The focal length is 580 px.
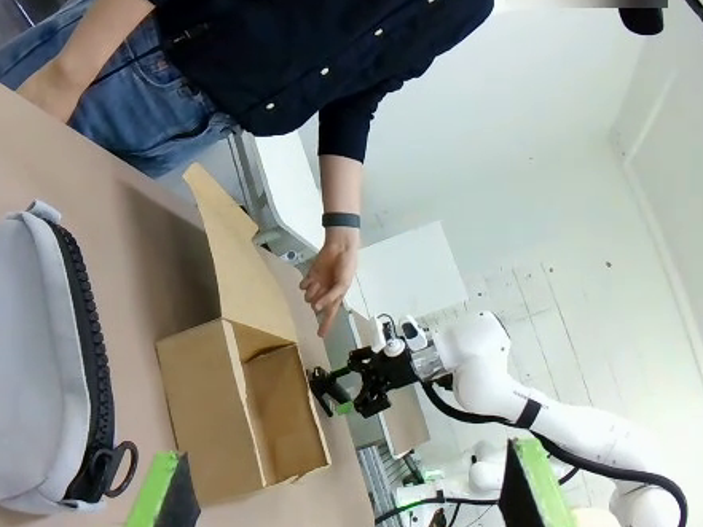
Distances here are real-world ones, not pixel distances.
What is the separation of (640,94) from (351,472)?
8.976ft

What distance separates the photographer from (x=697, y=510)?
290.4 centimetres

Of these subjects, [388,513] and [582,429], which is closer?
[582,429]

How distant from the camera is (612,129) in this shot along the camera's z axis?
335.5 cm

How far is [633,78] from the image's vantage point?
2875 mm

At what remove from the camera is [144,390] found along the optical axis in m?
0.54

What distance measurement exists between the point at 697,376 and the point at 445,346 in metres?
2.88

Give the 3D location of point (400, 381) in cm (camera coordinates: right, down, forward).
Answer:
(9.2, 21.4, 103.9)

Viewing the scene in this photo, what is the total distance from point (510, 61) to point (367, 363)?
198.8cm

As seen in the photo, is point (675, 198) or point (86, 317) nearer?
point (86, 317)

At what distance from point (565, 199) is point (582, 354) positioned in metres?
0.95

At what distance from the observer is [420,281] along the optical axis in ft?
7.88

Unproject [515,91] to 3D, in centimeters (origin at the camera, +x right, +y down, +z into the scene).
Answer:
(84.1, -87.2, 277.8)

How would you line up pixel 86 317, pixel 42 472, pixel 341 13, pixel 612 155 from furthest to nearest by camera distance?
pixel 612 155, pixel 341 13, pixel 86 317, pixel 42 472

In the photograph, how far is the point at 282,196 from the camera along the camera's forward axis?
57.25 inches

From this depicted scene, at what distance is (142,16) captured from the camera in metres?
0.61

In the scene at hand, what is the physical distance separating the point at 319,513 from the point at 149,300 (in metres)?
0.47

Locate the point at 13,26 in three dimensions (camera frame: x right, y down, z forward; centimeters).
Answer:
(-120.3, -87.6, 171.8)

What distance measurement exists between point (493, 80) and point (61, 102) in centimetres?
237.0

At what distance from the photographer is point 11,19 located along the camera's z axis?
67.67 inches

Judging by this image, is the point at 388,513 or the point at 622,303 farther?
the point at 622,303

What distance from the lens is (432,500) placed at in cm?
197.4

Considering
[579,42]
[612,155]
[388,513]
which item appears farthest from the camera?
[612,155]
